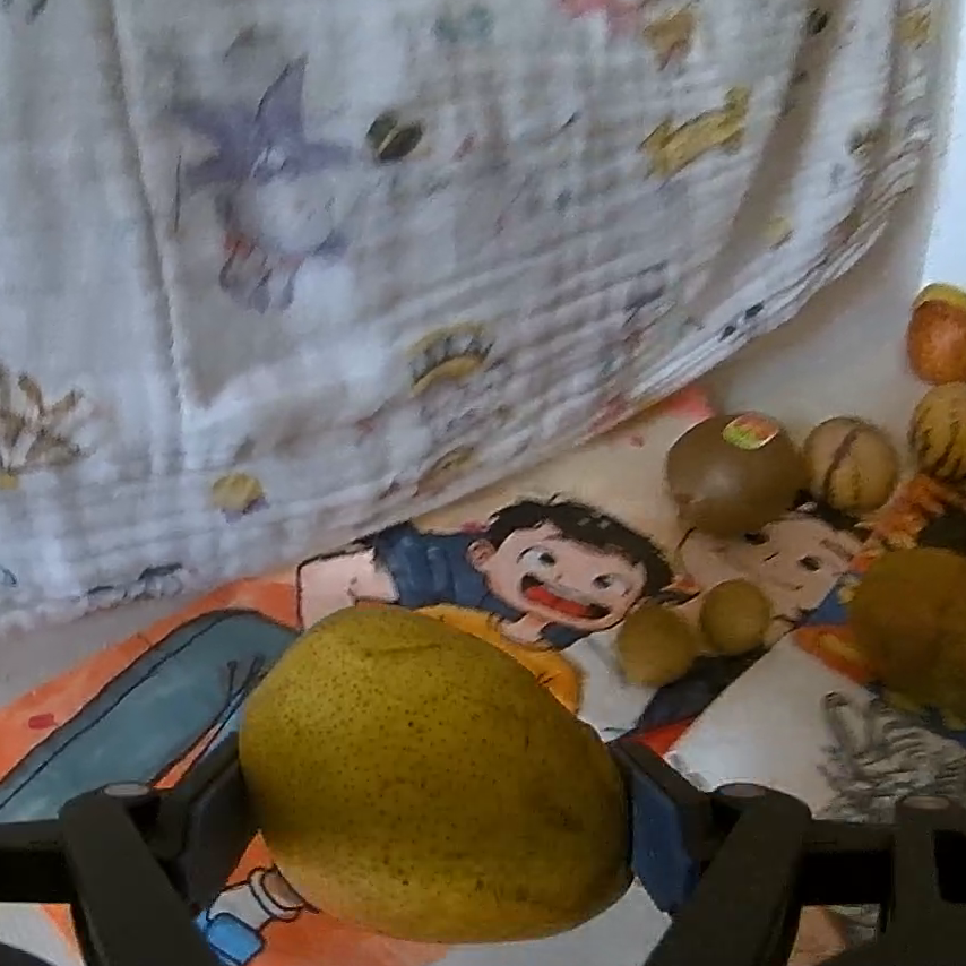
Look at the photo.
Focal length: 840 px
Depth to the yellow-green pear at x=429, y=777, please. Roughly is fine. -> The depth is 11 centimetres.
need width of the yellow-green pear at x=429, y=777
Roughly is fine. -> Roughly 6 centimetres.
